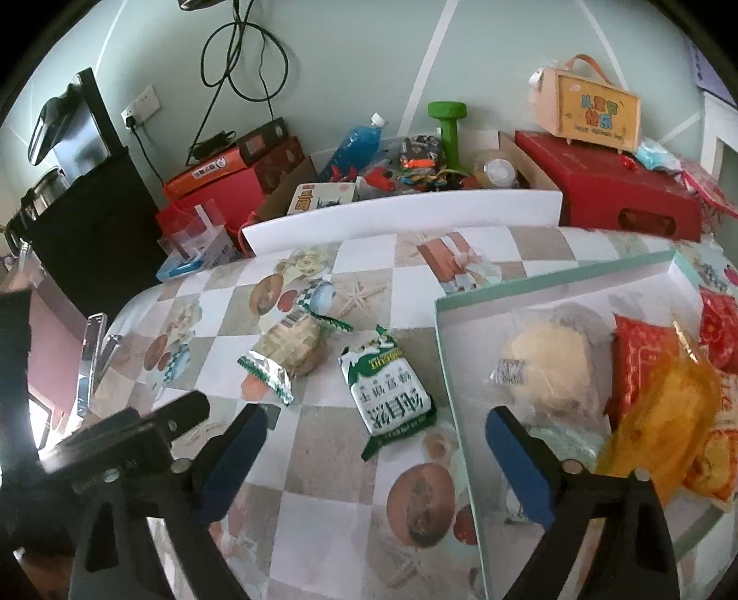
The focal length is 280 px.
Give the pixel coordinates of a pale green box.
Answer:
[450,342]

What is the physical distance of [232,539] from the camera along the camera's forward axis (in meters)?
0.139

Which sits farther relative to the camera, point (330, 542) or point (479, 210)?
point (479, 210)

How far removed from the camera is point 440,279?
0.243 meters

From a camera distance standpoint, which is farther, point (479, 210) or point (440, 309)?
point (479, 210)

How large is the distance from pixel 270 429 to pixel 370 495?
8.9cm

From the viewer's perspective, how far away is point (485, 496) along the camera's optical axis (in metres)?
0.132

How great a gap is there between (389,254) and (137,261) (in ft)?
1.800

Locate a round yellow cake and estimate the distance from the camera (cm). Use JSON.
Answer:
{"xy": [547, 365], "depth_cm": 12.6}

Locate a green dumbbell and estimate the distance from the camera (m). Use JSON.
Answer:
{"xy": [448, 125], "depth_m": 0.412}

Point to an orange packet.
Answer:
(664, 416)

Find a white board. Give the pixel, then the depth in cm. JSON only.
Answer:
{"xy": [401, 217], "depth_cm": 30.2}

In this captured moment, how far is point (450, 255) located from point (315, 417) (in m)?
0.185

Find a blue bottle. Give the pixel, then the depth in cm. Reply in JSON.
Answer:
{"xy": [360, 143], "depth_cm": 44.0}

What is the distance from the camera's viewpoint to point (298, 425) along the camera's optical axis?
0.625ft

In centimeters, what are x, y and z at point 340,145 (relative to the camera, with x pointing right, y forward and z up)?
(-6.5, 46.9, 34.9)

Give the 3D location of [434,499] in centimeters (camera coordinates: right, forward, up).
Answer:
(3.5, 14.1, -10.1)

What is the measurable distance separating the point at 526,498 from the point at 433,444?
99 mm

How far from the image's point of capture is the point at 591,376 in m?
0.121

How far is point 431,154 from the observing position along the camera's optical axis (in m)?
0.433

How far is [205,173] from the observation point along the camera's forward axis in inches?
15.71

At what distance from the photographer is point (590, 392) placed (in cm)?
11.8

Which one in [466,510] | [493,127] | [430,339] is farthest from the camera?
[493,127]
